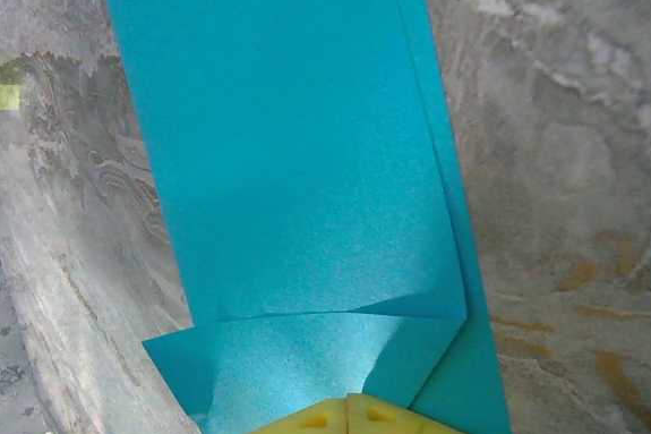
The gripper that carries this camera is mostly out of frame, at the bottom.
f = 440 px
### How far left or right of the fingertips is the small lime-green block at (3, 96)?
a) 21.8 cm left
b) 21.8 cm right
a

